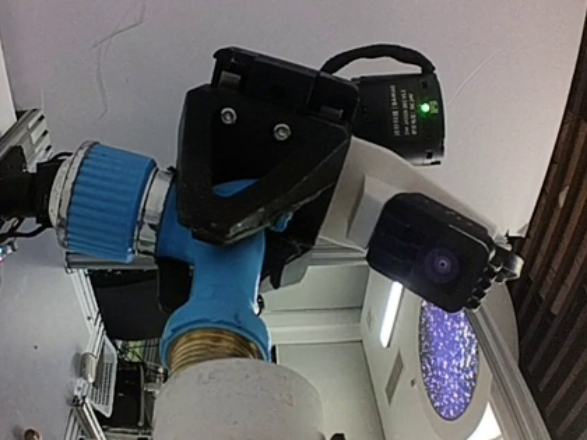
Say how far pixel <495, 207> is from pixel <301, 30>. Measure in mm.
Roughly 517 mm

Out of pixel <200, 426> and the ribbed blue knob, which one is the farther away?
The ribbed blue knob

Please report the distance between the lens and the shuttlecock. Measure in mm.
No shuttlecock visible

From the camera's point of view, which is nearer: pixel <429, 362> or pixel <39, 400>?
Pixel <39, 400>

